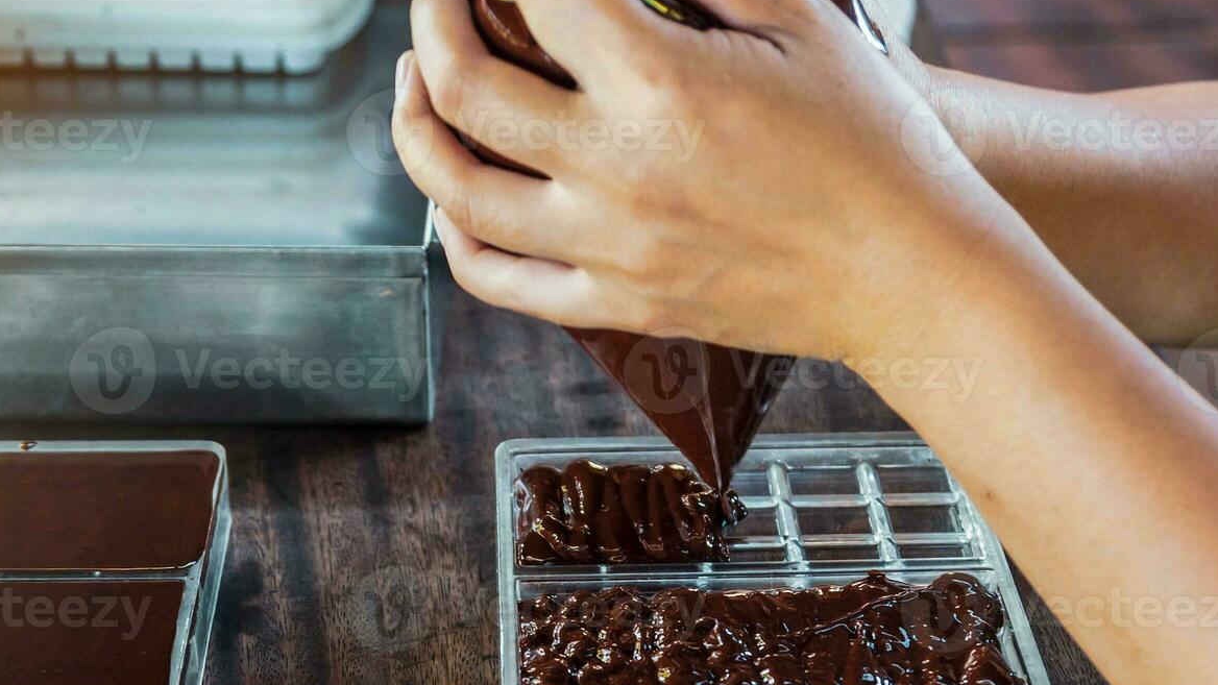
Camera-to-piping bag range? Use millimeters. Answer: 604 mm
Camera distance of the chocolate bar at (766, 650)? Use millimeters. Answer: 651 mm
